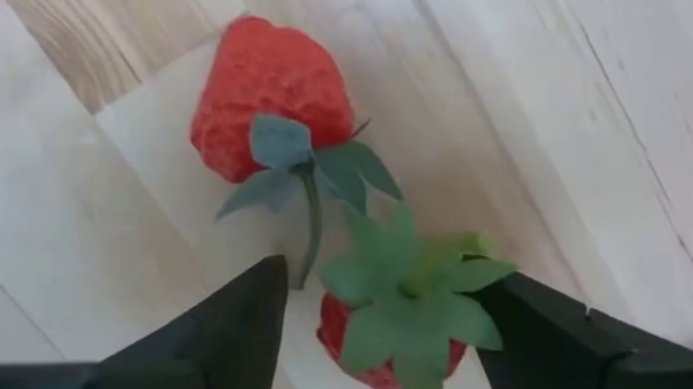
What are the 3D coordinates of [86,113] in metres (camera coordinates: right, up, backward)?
(-0.059, 0.019, -0.097)

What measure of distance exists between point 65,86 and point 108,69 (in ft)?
0.03

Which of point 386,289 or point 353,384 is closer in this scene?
point 386,289

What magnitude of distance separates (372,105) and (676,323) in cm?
10.3

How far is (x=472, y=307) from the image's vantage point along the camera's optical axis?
0.09 m

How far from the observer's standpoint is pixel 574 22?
0.342 ft

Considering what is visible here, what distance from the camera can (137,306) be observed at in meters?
0.11

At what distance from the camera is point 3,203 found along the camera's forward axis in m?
0.10

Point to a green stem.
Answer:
[313,220]

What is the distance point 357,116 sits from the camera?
10.3cm

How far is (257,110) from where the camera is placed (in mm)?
82

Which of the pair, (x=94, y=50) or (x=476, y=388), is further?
(x=476, y=388)

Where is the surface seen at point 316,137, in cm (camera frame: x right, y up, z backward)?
(-0.6, 1.1, -8.6)

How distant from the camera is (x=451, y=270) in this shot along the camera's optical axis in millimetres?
93

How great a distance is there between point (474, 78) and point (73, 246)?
0.10 metres

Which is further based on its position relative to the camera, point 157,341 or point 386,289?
point 386,289

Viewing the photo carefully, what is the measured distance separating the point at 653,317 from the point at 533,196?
0.164 ft

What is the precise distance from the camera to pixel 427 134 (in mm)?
105
